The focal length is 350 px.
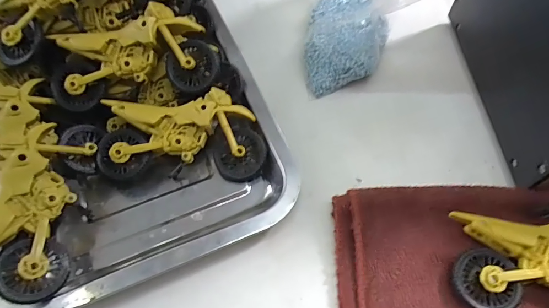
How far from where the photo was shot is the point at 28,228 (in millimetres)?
212

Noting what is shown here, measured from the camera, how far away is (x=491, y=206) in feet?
0.744

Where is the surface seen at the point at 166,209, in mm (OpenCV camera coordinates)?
(-77, 40, 250)

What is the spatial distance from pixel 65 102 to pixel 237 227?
158mm

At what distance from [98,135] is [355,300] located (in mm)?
213

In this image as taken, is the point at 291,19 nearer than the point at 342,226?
No

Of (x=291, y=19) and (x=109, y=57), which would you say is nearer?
(x=109, y=57)

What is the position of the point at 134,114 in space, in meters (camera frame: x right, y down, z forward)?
(-0.099, -0.028, 0.249)

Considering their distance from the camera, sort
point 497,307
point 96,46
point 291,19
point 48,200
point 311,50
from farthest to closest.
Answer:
point 291,19 > point 311,50 > point 96,46 > point 48,200 > point 497,307

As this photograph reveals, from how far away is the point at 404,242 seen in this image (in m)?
0.222

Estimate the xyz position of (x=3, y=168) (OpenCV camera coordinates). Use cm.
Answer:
(-16.6, 0.9, 21.5)

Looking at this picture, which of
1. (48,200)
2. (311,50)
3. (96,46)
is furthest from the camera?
(311,50)

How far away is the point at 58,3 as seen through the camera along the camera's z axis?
0.254 m

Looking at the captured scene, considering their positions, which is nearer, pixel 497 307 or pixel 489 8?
pixel 497 307

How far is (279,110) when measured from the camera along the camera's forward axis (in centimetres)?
27.7

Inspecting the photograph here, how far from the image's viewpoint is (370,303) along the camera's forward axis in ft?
0.680

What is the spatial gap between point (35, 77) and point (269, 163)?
0.197m

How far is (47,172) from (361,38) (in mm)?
258

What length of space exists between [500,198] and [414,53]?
144mm

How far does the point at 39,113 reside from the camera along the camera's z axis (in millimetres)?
256

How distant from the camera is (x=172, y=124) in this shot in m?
0.255

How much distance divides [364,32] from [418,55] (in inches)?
2.01

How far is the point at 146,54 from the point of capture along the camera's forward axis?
257mm
